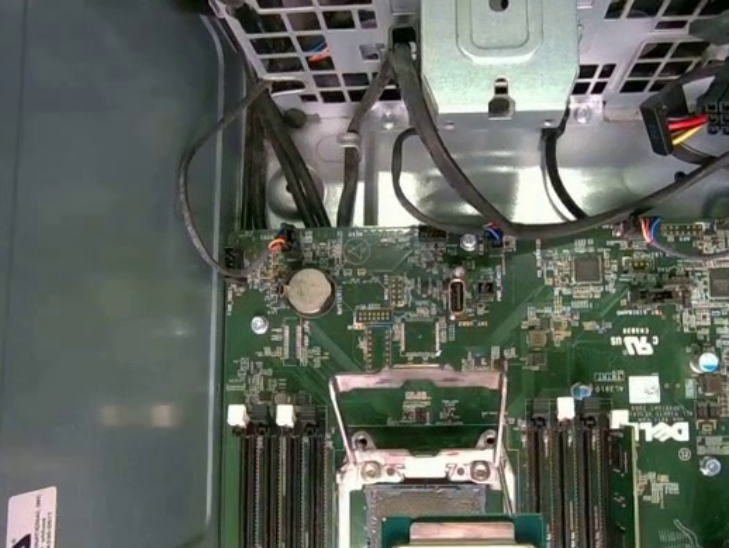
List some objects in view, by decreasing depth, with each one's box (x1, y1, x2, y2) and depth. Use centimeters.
1. black cable: [241, 107, 269, 231], 27.0 cm
2. black cable: [256, 96, 331, 228], 26.7 cm
3. black cable: [336, 56, 393, 228], 26.5 cm
4. black cable: [542, 106, 588, 220], 25.4 cm
5. black cable: [176, 82, 270, 279], 24.7 cm
6. black memory slot: [526, 417, 547, 514], 23.6 cm

